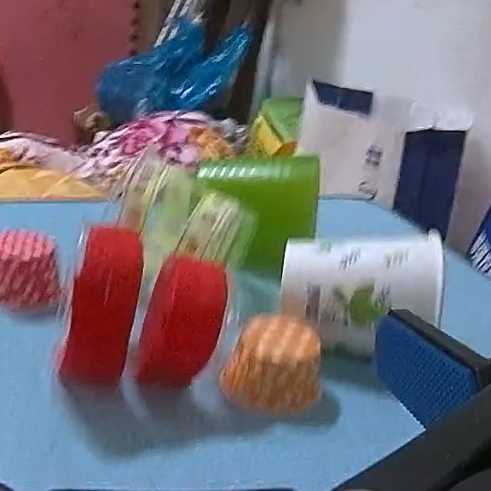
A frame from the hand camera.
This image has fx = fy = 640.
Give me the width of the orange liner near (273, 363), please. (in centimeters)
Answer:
My estimate is 4.2 centimeters.
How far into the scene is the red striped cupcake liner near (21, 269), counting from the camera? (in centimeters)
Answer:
The red striped cupcake liner near (21, 269) sits about 32.3 centimeters away.
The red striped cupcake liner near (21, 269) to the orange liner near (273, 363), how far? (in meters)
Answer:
Roughly 0.139 meters in a straight line.
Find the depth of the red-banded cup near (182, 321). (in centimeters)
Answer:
I'd estimate 25.6 centimeters.
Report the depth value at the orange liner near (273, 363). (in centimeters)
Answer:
Depth: 26.2 centimeters.
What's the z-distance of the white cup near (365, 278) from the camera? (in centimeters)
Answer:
Somewhere near 28.9 centimeters.
